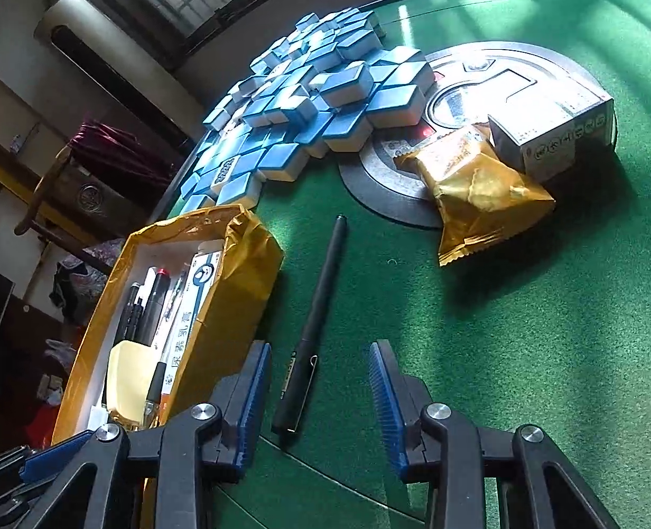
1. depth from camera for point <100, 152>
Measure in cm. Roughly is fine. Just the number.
86
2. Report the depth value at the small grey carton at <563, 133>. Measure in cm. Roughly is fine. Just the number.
12
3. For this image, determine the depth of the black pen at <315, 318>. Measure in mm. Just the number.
185
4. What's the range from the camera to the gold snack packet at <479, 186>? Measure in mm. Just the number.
142
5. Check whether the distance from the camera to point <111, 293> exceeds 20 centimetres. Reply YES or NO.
YES
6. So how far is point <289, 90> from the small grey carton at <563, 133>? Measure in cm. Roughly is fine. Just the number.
27
